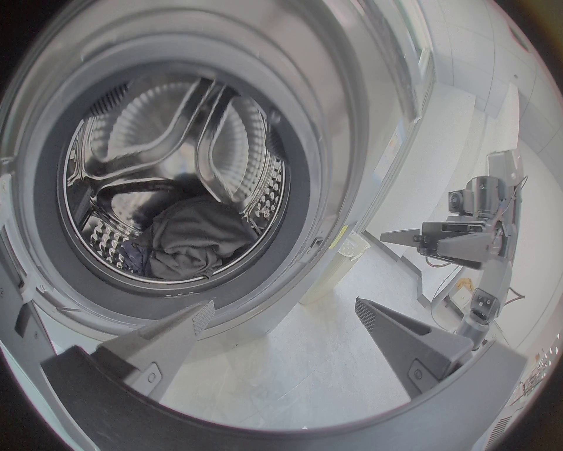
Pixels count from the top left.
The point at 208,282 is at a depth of 25.0cm.
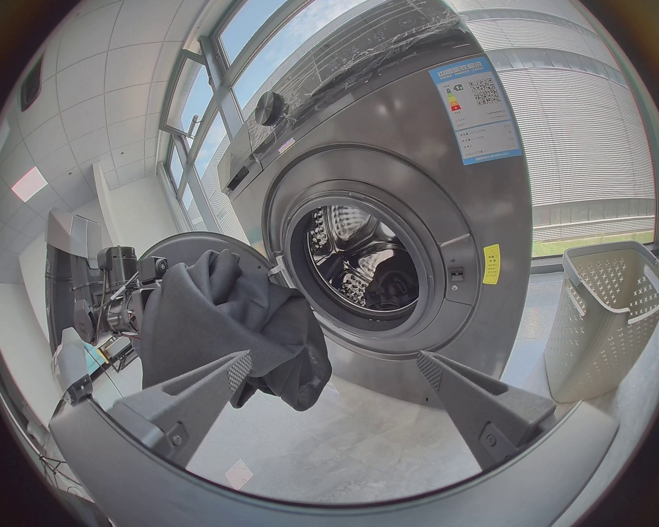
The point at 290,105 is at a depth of 20.5cm.
